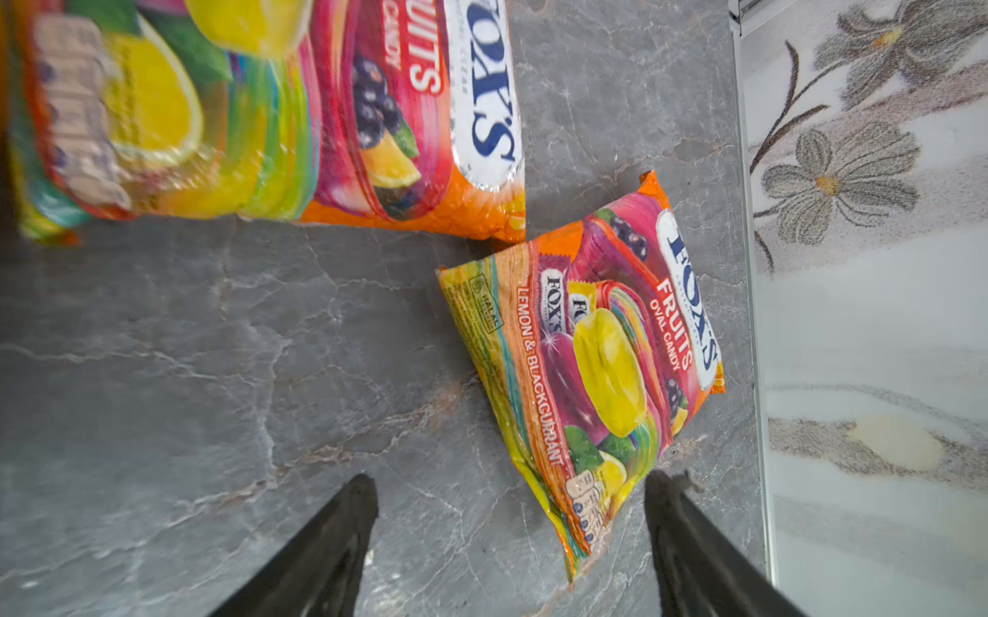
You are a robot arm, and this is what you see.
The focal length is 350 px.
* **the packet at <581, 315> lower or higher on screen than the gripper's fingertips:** higher
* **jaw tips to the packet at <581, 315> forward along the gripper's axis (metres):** 0.07
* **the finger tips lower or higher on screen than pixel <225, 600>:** higher
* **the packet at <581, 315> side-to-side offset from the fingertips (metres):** 0.03 right
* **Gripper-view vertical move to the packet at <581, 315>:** up
